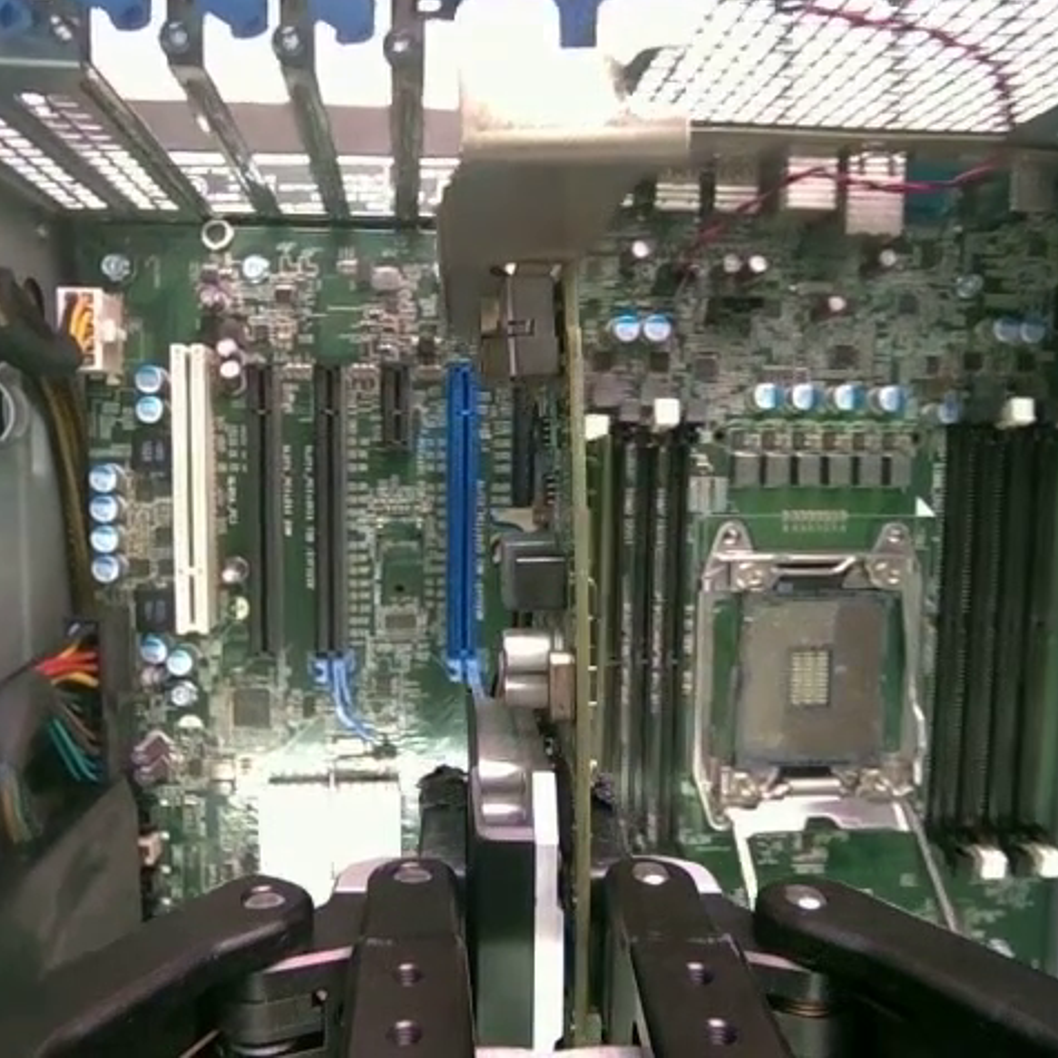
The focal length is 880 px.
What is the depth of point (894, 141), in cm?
24.5
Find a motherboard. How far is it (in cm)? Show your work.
Pixel: (831, 413)
Edge pixels: (102, 596), (1057, 576)
Apparent size = √((1057 − 102)² + (596 − 576)²) = 955 px
Physical size ≈ 31.2 cm
Distance from the camera = focal length × physical size / apparent size = 880 × 31.2 / 955 = 28.7 cm
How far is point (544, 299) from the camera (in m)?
0.121
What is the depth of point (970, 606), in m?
0.290
